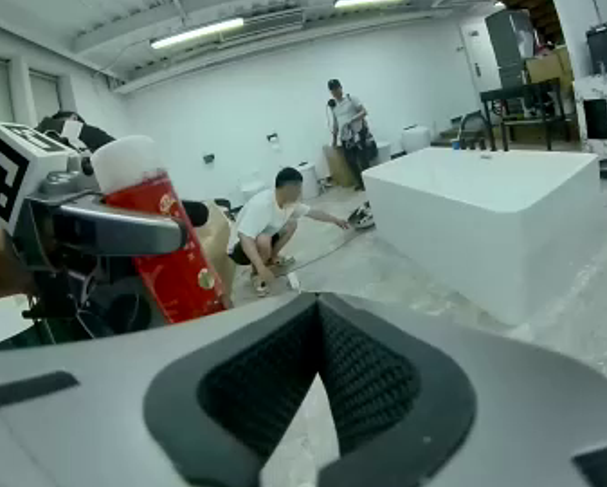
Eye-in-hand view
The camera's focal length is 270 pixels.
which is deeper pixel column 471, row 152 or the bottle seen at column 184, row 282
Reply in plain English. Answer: For pixel column 471, row 152 versus the bottle seen at column 184, row 282, the deeper object is pixel column 471, row 152.
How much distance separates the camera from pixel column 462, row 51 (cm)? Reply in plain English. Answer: Measured from the camera, pixel column 462, row 51 is 420 cm away.
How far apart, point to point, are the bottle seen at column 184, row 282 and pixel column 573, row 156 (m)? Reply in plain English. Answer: From the bottle seen at column 184, row 282 to pixel column 573, row 156 it is 1.71 m.
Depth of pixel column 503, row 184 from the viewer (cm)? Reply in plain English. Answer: Measured from the camera, pixel column 503, row 184 is 106 cm away.
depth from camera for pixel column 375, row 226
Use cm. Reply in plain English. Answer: The range from the camera to pixel column 375, row 226 is 232 cm.
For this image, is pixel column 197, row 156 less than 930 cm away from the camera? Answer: Yes
